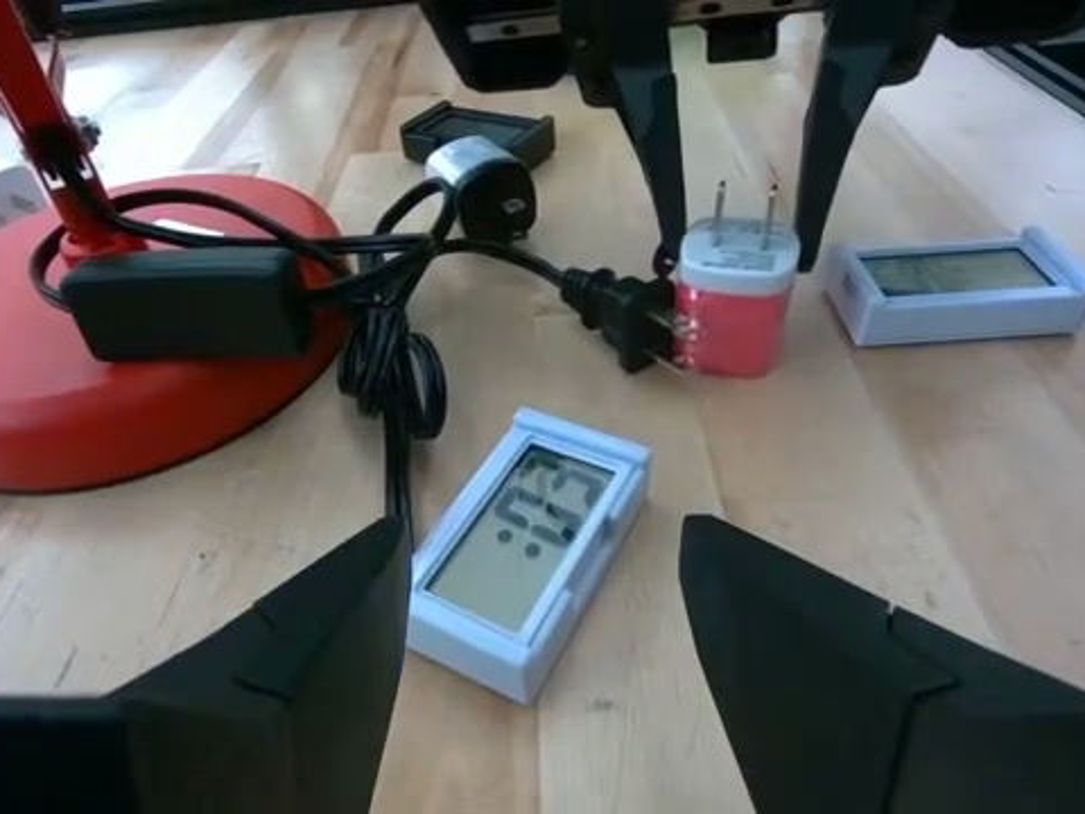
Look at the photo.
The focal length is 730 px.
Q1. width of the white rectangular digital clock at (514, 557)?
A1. About 3.5 cm

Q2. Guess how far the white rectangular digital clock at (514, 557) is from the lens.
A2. About 15.2 cm

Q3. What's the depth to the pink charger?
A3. About 19.2 cm

